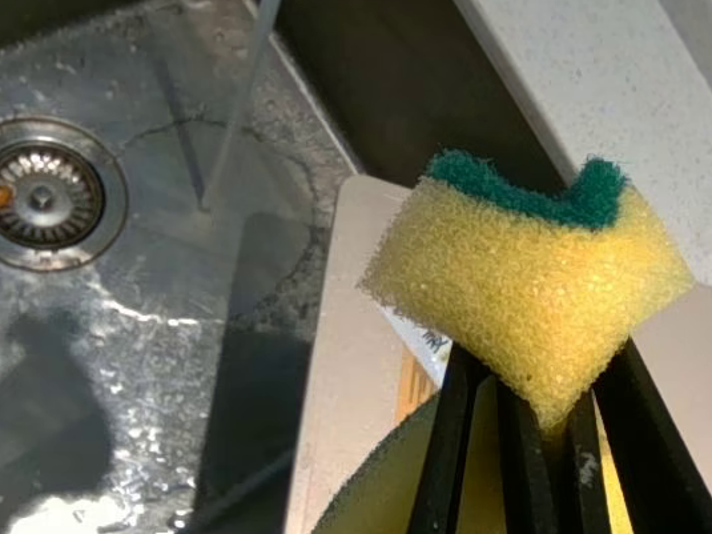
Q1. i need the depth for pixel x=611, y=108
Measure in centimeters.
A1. About 60.0 cm.

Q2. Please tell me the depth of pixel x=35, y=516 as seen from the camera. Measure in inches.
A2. About 23.3 in.

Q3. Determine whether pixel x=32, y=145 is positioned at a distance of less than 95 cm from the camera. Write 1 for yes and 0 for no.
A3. 1

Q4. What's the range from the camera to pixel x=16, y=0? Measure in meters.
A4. About 0.622 m.

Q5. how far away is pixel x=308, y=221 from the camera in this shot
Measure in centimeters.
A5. About 72.7 cm.

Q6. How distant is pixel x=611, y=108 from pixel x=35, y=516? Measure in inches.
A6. About 19.0 in.

